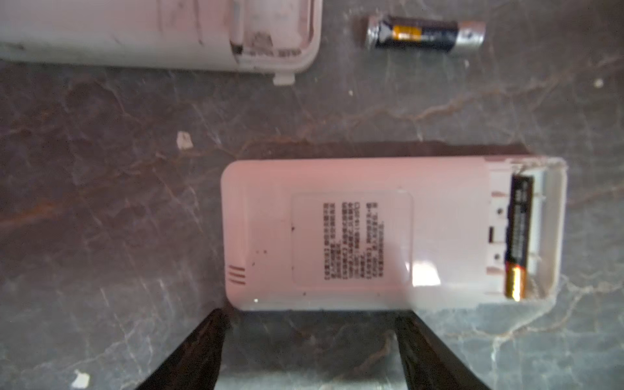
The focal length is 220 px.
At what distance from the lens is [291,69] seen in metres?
0.082

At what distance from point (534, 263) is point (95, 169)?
189 mm

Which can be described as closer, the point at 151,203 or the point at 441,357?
the point at 441,357

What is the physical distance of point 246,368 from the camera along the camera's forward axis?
0.100 m

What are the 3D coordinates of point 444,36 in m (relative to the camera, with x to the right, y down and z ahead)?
(0.049, -0.053, 0.079)

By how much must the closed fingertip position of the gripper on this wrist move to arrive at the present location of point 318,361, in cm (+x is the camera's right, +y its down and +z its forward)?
(0.5, 2.0, 0.5)

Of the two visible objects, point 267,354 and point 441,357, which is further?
point 267,354

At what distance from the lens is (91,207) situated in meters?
0.095

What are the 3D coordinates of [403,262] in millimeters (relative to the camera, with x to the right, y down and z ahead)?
(34, 23, 78)

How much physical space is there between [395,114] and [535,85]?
0.185 ft

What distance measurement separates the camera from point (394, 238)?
7.8 cm

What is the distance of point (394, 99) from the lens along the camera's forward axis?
0.292 feet

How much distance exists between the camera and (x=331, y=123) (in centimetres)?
9.0

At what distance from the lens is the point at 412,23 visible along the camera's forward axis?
7.9 centimetres

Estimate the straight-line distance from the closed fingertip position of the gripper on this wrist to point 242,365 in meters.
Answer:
0.038

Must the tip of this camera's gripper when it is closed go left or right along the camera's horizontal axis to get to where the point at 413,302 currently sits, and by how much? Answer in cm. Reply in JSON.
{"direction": "right", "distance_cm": 3.9}

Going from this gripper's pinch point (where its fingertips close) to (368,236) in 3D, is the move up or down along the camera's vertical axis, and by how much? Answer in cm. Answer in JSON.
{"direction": "up", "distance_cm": 3.7}

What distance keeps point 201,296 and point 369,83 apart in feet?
0.365

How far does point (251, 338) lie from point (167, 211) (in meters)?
0.065

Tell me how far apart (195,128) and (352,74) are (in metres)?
0.067

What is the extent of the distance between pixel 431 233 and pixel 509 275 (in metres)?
0.034

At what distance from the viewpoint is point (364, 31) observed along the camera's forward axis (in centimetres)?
8.7

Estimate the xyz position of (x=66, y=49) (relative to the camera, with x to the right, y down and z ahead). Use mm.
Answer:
(-86, -48, 77)

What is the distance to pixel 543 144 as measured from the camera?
90 millimetres

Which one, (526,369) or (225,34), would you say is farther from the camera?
(526,369)
